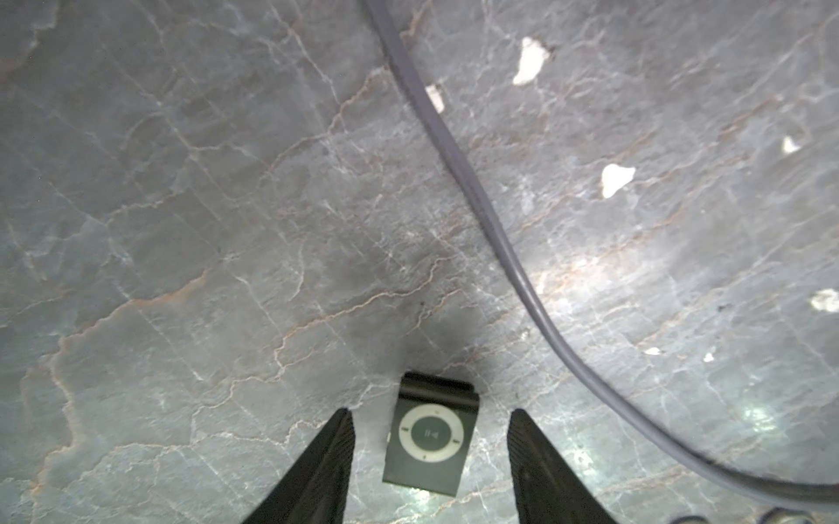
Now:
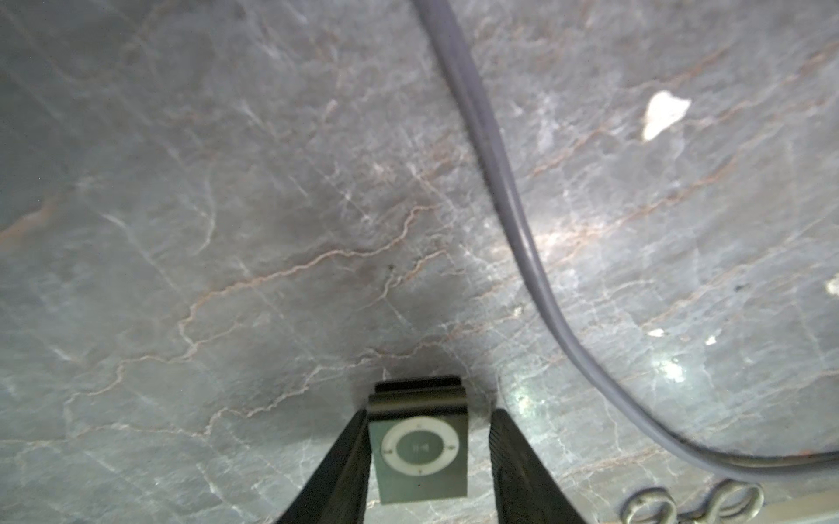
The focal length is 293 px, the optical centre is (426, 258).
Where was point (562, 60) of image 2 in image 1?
[531, 154]
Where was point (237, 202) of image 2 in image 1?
[318, 263]
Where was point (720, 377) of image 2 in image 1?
[729, 394]
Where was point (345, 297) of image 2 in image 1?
[390, 327]
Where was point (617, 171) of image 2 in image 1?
[587, 222]
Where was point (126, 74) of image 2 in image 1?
[259, 192]
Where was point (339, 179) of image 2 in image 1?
[384, 243]
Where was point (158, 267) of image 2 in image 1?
[265, 310]
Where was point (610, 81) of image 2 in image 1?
[569, 162]
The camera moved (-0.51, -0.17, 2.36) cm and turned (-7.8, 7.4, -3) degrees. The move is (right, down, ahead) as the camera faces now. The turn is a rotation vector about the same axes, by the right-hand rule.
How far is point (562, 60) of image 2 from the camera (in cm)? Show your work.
Same point in image 1: (531, 154)
Lens distortion: small, but non-square pixels can throw off triangulation
Depth ≈ 5.3 cm
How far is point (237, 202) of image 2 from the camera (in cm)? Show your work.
Same point in image 1: (318, 263)
Lens distortion: small
With the camera's turn undone = (318, 263) rotated by (7.8, -7.4, 3) degrees = (272, 215)
Disparity in x = 272 - 237 = 35 px
Pixels from centre = 272 - 426 = -154 px
Depth = (focal length * move right - pixels from centre * move ahead) / disparity = (293 * (-0.51) - (-154) * 2.36) / 35 = (-149.43 - (-363.44)) / 35 = 214.01 / 35 = 6.1 cm
